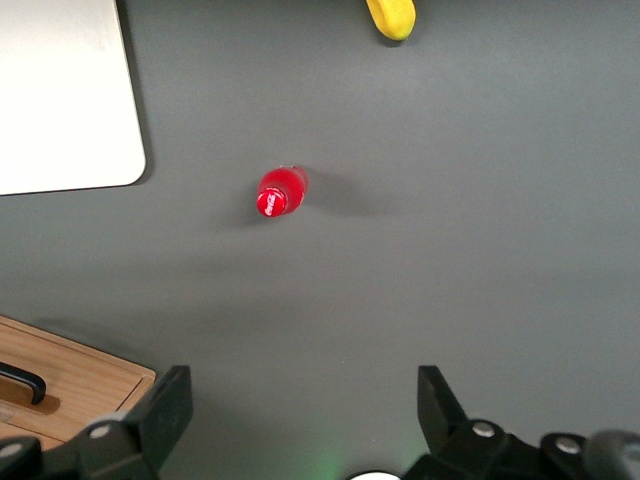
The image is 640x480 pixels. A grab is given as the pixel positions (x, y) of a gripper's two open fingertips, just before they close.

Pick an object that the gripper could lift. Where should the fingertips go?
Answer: [[248, 182], [306, 210]]

